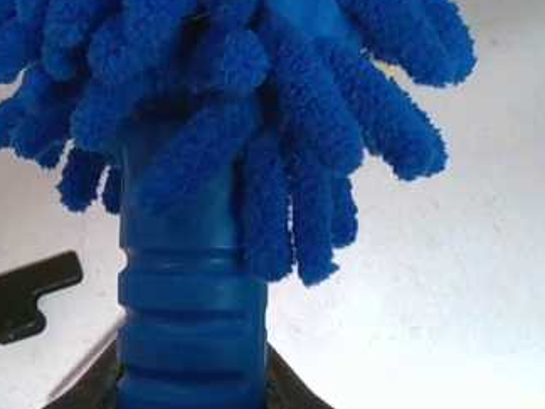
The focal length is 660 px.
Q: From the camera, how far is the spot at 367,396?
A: It's about 430 millimetres away.
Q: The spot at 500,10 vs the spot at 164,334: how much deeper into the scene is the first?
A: 384 millimetres, approximately.
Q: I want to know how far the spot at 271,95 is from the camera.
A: Depth: 100 millimetres.
